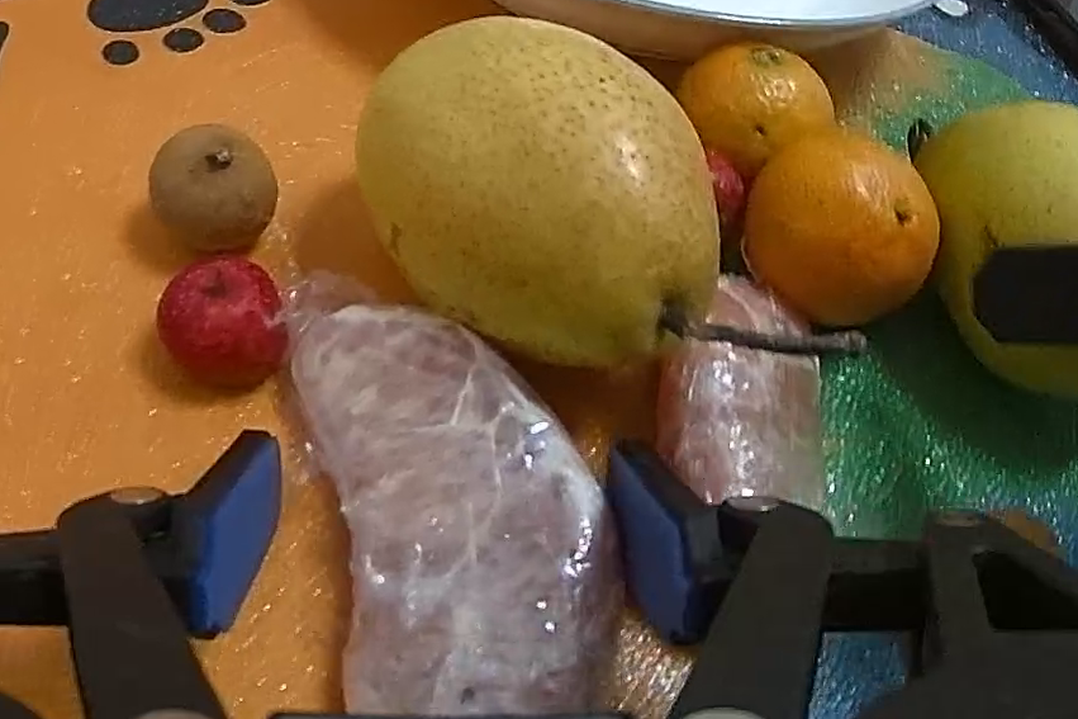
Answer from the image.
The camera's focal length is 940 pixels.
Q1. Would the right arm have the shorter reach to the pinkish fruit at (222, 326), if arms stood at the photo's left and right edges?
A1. No.

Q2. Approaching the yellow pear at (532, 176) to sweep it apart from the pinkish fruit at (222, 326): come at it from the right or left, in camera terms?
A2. Left.

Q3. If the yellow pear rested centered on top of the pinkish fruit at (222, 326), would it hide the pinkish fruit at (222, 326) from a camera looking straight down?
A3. Yes.

